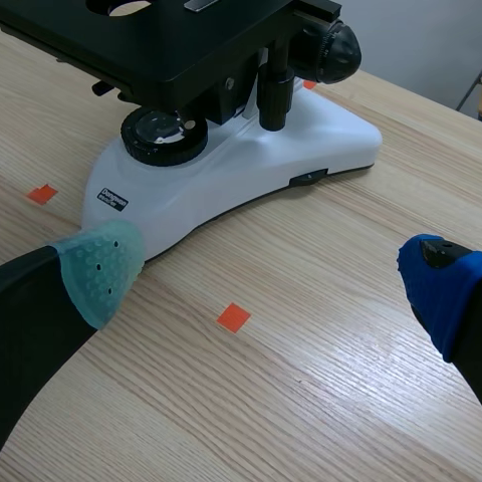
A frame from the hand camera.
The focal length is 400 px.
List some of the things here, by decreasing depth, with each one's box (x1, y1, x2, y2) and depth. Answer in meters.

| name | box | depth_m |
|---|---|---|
| orange tape square | [27, 184, 58, 205] | 0.353 |
| orange tape square | [218, 303, 251, 333] | 0.310 |

